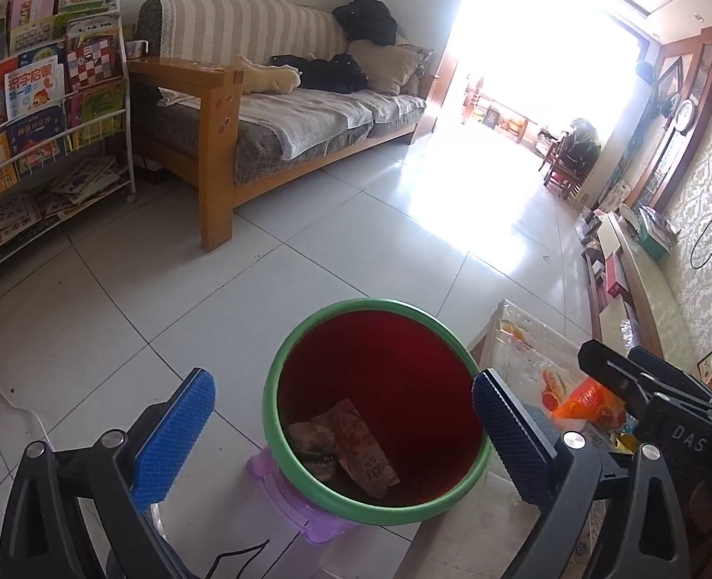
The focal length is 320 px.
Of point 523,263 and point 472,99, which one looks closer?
point 523,263

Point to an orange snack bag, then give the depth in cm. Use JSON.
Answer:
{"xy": [587, 400], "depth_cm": 32.4}

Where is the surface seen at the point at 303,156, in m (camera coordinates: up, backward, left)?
(0.486, -1.096, 0.190)

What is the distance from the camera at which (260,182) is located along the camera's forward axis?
3.344 feet

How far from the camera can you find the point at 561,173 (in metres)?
2.702

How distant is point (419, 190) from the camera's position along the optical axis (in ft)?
5.671

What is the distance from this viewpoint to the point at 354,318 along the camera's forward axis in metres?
0.372

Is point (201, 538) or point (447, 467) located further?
point (201, 538)

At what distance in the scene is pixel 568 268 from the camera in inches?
66.26

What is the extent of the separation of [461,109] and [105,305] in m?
4.056

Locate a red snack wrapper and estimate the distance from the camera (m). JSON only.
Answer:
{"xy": [365, 449], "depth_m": 0.432}

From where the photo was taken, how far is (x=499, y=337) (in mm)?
448

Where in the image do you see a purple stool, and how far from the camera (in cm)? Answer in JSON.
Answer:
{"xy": [292, 501], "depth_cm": 46.0}

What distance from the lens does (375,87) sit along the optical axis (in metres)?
1.695

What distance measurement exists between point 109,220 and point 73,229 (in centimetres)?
17.0

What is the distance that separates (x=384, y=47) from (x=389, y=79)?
26.1 cm

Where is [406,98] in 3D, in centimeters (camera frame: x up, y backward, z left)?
(122.4, -178.7, -33.4)

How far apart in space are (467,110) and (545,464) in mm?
4316

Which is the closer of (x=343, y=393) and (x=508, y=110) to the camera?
(x=343, y=393)

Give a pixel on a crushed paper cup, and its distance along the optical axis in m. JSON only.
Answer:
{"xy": [310, 441], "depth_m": 0.435}

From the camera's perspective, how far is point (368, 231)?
131.1 cm
